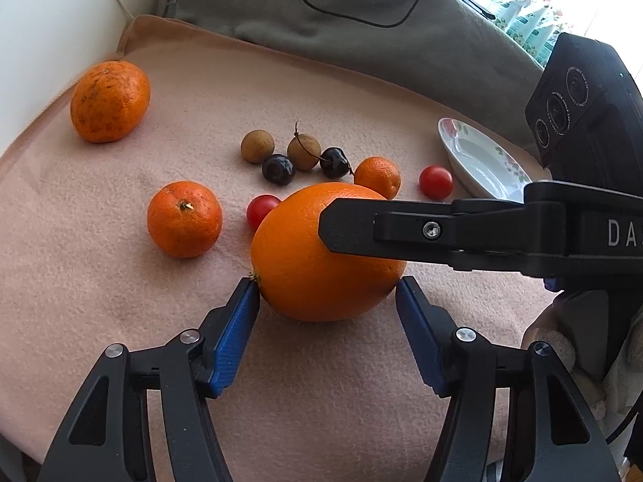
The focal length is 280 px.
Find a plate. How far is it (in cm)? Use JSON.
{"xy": [484, 166], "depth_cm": 34.0}
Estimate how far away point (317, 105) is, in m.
0.286
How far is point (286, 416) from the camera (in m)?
0.097
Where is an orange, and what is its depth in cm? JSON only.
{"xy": [307, 281], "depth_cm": 9.8}
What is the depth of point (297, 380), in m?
0.111
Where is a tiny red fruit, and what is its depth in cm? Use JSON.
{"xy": [436, 180], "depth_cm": 23.6}
